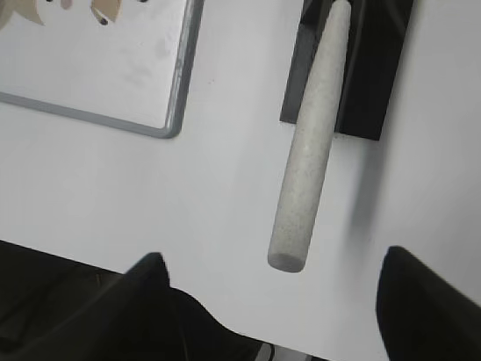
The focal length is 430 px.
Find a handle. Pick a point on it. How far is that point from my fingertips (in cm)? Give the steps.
Where the fingertips would meet: pixel (275, 284), depth ≈ 12.1 cm
Handle: pixel (305, 170), depth ≈ 19.8 cm
Forward = object depth - fingertip depth = 19.8 - 12.1 = 7.7 cm
Right of the fingertips ≈ 1.3 cm
Down from the fingertips ≈ -3.6 cm
Straight-line distance = √(forward² + right² + down²) = √(7.7² + 1.3² + (-3.6)²) = 8.6 cm
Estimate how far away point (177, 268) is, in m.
0.375
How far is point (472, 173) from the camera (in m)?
0.325
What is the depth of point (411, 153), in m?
0.331
